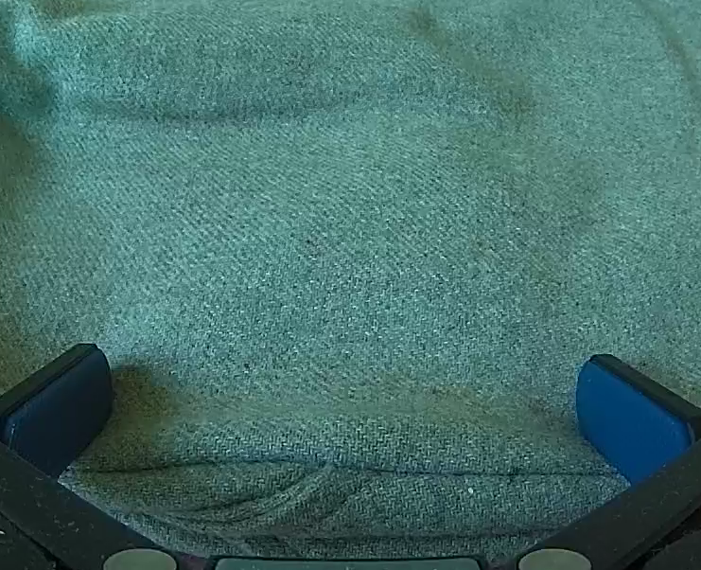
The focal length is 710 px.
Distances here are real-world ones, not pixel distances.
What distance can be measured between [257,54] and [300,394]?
0.114 meters

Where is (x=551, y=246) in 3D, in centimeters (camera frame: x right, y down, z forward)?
(4.9, -0.9, 16.9)

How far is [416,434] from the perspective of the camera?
0.129m

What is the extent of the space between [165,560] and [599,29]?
0.792 ft

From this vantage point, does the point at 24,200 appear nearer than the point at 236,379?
No

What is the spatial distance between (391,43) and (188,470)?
0.155 metres

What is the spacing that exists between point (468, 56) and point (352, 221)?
8.8 cm

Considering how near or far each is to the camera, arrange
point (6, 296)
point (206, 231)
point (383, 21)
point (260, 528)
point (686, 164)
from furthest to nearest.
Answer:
1. point (383, 21)
2. point (686, 164)
3. point (206, 231)
4. point (6, 296)
5. point (260, 528)

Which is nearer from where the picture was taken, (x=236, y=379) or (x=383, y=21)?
(x=236, y=379)

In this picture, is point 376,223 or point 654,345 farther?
point 376,223

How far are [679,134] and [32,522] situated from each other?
20.9 centimetres

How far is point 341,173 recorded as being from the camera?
0.604ft

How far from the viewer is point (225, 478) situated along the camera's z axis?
127mm

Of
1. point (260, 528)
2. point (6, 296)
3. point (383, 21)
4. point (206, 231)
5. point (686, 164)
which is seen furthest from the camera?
point (383, 21)

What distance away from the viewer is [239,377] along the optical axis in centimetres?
14.0

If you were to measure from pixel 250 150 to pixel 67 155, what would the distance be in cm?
5.0

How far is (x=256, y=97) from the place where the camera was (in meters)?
0.201

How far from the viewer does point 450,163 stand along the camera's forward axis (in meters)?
0.189

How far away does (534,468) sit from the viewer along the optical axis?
0.415 ft

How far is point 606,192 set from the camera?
18.5 cm

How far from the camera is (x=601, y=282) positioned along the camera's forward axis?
0.529 feet

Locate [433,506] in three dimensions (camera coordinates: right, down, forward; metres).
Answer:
(0.015, 0.041, 0.126)

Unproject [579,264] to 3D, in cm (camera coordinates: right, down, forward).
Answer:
(5.5, -0.4, 16.6)
